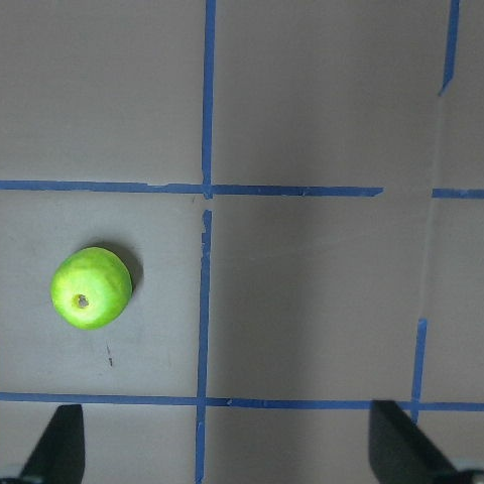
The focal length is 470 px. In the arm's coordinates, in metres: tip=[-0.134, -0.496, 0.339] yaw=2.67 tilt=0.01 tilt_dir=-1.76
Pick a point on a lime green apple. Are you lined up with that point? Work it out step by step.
Lime green apple: pixel (91, 288)
Spot straight below the gripper: (202, 264)
Error right in the image: about -0.108 m
Error up in the image: about -0.011 m
Image right, in the arm's axes = (cos(yaw), sin(yaw)) = (cos(2.67), sin(2.67)) = (-0.891, 0.454)
Image up, in the arm's axes = (-sin(yaw), cos(yaw)) = (-0.454, -0.891)
Move = error right * image right + error up * image up = -0.108 * (-0.891, 0.454) + (-0.011) * (-0.454, -0.891) = (0.101, -0.039) m
New position = tip + move = (-0.134, -0.496) + (0.101, -0.039) = (-0.033, -0.535) m
Distance to move = sqrt(0.101^2 + (-0.039)^2) = 0.108 m
Lined up (within 0.02 m)? 0.108 >= 0.02, so no
